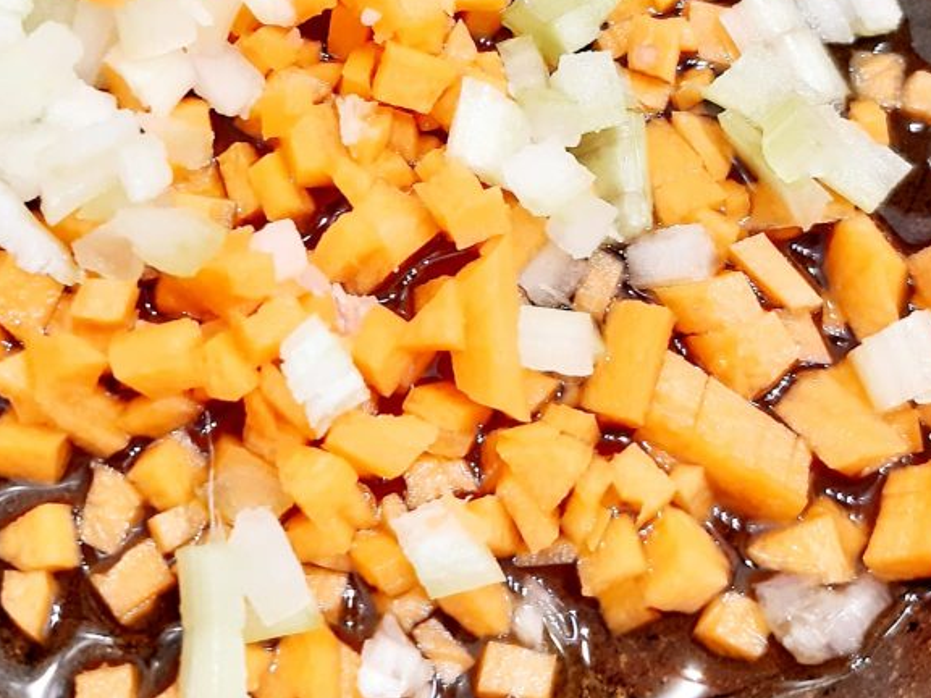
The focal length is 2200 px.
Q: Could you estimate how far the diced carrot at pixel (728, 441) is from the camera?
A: 22.5 centimetres
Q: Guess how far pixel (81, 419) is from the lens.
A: 22.6 centimetres
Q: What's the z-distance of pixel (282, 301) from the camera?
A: 22.5 centimetres
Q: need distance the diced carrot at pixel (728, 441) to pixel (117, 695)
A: 6.7 centimetres
